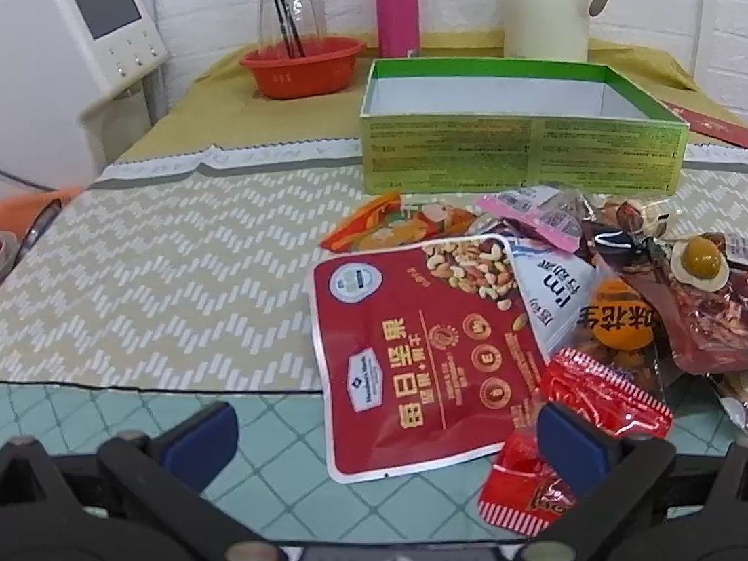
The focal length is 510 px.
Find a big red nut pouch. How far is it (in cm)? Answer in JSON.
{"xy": [427, 348], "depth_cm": 24.3}
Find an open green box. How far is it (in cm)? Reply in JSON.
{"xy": [522, 138], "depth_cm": 38.0}
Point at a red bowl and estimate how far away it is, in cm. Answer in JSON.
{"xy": [303, 65], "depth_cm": 61.8}
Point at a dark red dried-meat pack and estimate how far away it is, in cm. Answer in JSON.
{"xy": [725, 323], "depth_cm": 22.7}
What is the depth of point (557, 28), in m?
0.64
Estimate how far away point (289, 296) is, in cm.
31.3
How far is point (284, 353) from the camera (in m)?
0.27
